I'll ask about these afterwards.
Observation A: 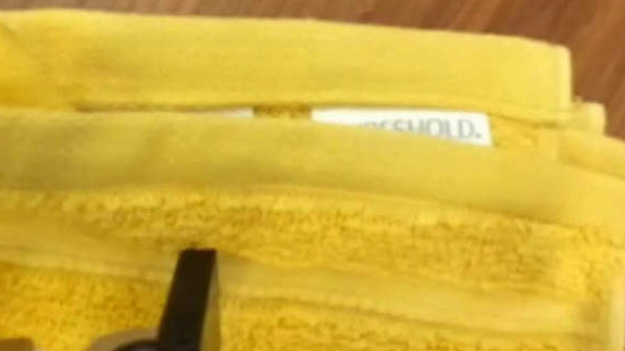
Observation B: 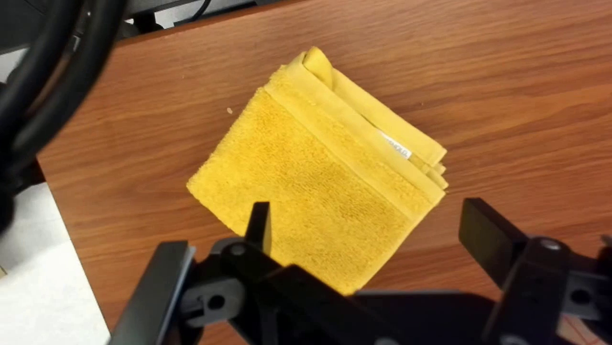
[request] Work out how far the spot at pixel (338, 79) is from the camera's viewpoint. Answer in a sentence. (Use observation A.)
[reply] From the look of it, the spot at pixel (338, 79) is 0.170 meters from the camera.
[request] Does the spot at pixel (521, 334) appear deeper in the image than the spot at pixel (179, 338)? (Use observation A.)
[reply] yes
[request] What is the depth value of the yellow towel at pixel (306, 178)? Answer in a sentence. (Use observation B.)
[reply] Looking through the camera, the yellow towel at pixel (306, 178) is about 0.293 meters away.
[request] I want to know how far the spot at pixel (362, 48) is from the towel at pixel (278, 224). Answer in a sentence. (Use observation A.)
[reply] The distance of the spot at pixel (362, 48) from the towel at pixel (278, 224) is about 0.042 meters.
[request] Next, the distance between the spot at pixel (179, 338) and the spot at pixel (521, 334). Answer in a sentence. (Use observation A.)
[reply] The distance of the spot at pixel (179, 338) from the spot at pixel (521, 334) is about 0.080 meters.
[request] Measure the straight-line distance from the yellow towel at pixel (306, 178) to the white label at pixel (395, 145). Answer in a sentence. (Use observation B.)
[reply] The real-world distance between the yellow towel at pixel (306, 178) and the white label at pixel (395, 145) is approximately 0.077 meters.
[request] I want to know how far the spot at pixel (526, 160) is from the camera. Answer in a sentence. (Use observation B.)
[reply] The distance between the lens and the spot at pixel (526, 160) is 0.321 meters.
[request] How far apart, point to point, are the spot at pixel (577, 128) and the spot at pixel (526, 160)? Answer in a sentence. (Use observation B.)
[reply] The Euclidean distance from the spot at pixel (577, 128) to the spot at pixel (526, 160) measures 0.049 meters.
